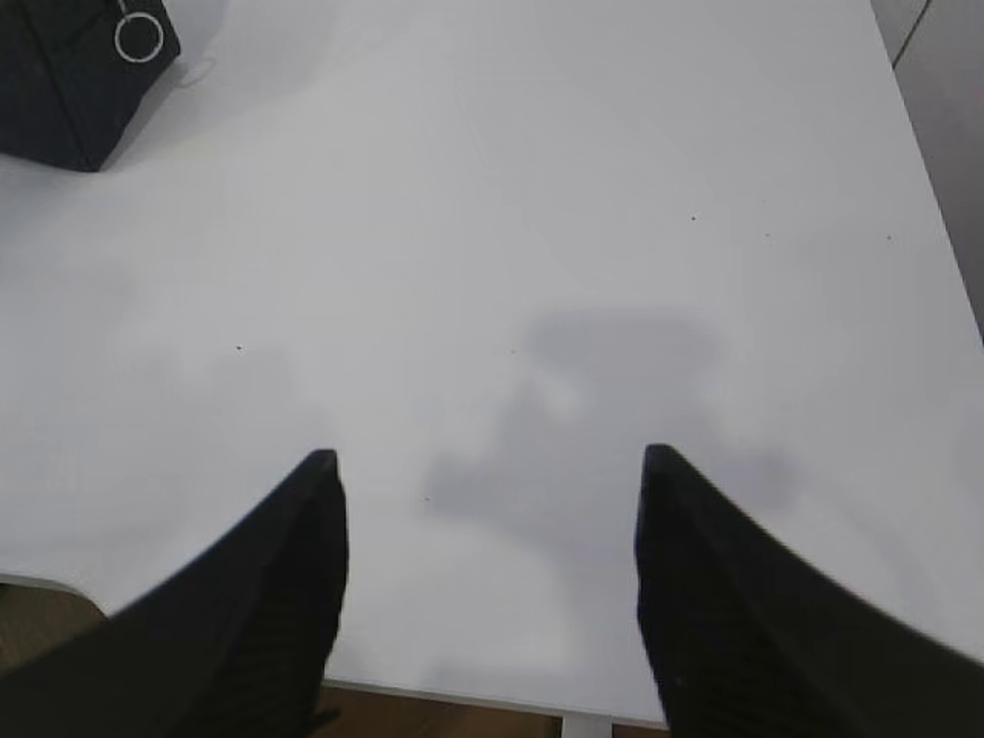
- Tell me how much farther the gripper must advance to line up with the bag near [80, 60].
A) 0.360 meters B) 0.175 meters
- A)
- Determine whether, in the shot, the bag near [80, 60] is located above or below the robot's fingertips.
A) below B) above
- B)
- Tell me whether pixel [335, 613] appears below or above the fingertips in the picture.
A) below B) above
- A)
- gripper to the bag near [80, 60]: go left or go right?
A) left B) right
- A)
